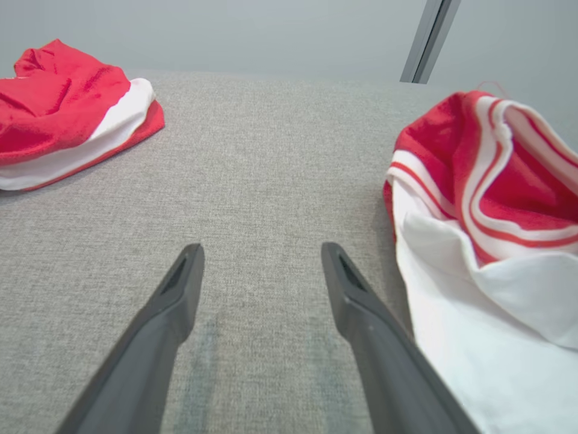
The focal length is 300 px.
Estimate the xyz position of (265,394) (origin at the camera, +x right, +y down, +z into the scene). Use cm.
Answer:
(-0.9, 7.2, 11.5)

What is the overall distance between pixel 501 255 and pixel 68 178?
0.808ft

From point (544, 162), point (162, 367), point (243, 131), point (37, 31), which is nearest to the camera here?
point (162, 367)

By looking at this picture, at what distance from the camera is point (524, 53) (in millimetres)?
639

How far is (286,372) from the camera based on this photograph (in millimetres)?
121

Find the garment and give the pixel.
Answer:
(517, 241)

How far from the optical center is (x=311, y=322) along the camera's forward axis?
0.445 feet

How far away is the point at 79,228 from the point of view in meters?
0.16

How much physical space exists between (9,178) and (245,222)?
148mm

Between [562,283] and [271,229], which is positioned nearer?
[562,283]

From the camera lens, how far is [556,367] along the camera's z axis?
0.12m

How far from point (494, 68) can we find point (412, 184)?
712 millimetres

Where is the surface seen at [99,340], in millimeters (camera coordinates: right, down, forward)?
(-83, 54, 121)

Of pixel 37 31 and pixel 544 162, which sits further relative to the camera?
pixel 37 31

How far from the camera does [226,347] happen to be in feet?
0.41

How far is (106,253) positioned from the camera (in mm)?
150

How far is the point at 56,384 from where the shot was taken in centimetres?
10.9

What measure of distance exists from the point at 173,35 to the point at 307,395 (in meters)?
0.67
